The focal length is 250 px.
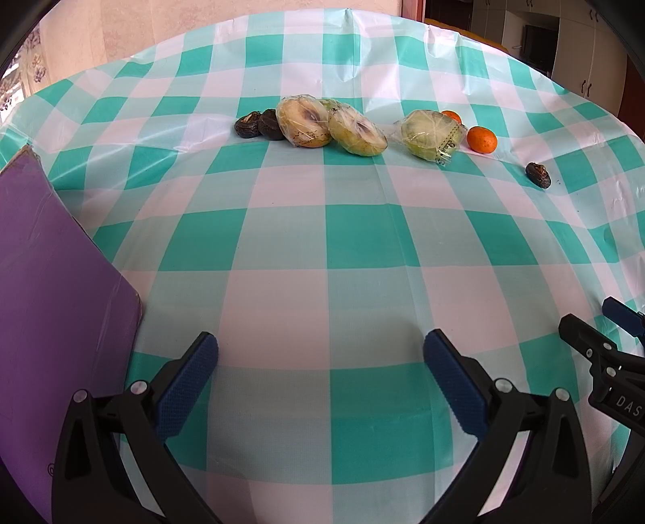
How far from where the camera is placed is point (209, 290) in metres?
0.135

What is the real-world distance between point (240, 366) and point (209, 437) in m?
0.041

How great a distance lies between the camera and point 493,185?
0.203m

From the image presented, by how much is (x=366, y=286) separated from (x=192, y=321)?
0.099m

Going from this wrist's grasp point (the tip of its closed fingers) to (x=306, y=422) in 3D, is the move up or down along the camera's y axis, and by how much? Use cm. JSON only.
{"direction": "down", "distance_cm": 3.4}

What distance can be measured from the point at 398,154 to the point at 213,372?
0.242 m

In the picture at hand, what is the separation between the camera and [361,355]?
0.369ft

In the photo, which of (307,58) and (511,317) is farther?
(307,58)

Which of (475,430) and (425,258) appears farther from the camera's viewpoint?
(425,258)

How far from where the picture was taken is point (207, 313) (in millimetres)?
126

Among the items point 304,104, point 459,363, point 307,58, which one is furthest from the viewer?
point 307,58

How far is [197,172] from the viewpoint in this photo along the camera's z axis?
21.4 centimetres

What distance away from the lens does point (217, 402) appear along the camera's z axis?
0.320 feet

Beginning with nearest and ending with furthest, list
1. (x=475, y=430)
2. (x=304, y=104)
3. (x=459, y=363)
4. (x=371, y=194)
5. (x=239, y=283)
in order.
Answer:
1. (x=475, y=430)
2. (x=459, y=363)
3. (x=239, y=283)
4. (x=371, y=194)
5. (x=304, y=104)

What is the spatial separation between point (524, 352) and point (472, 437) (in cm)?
6.2

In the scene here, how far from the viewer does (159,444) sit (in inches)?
1.56

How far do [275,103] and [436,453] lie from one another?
0.386 meters

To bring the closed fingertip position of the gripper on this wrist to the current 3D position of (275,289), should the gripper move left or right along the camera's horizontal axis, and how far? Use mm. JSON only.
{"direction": "left", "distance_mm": 25}

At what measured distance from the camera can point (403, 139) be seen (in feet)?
0.689

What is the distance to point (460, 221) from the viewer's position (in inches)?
6.63

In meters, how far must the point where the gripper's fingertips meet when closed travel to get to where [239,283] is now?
0.053

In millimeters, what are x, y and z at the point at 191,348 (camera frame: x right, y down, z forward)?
(-55, 35, 90)

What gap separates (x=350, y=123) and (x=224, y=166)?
12.6cm

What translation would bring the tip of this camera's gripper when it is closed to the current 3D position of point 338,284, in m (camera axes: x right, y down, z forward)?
(0.009, -0.024, 0.006)

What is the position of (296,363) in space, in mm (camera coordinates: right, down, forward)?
(-12, 46, 111)

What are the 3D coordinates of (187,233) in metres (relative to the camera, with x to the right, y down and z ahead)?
(-0.098, -0.024, 0.163)

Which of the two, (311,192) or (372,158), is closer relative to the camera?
(311,192)
